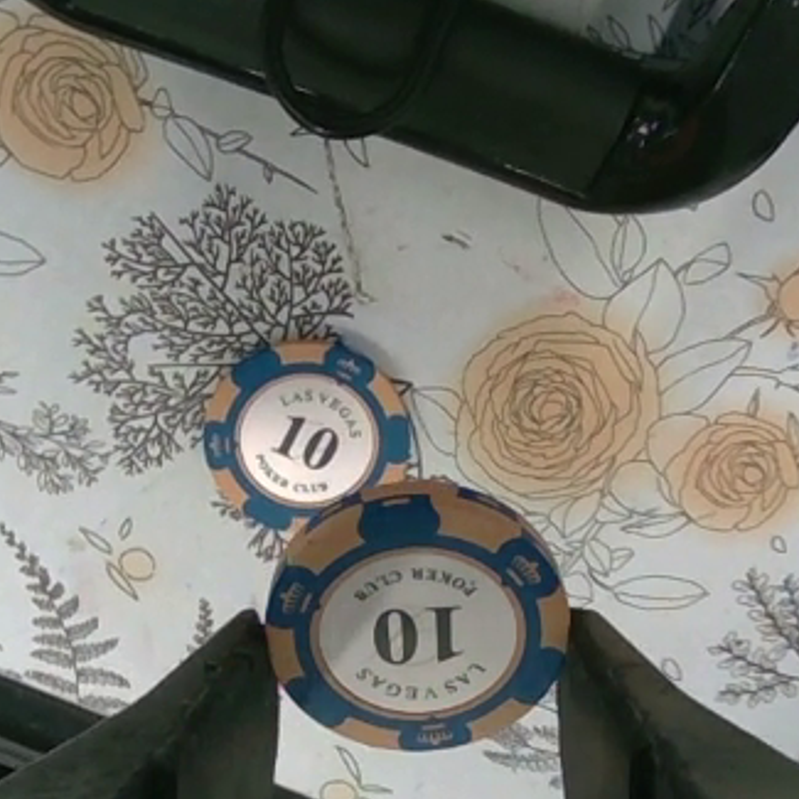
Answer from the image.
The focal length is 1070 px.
The stray poker chip @ (416, 598) is approximately 3.8 cm in width.
